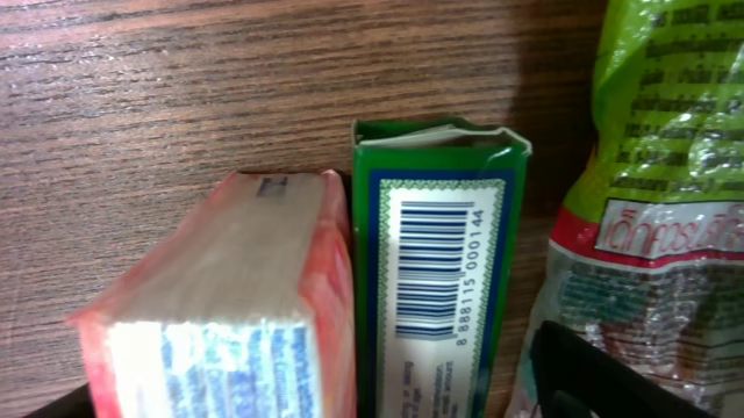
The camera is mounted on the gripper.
### Looking at the image, is the green box at 436,256 situated on the gripper's left or right?
right

### How big a vertical shift, in the end effector's frame, aims the gripper at the red box at 233,303?
up by 4.3 centimetres

### How far to the left or right of where the gripper is pointing is the red box at 233,303?
left by 1.5 centimetres

### Homework: in the wrist camera image, how far above or below the gripper axis is the green box at 436,256?
up by 3.6 centimetres

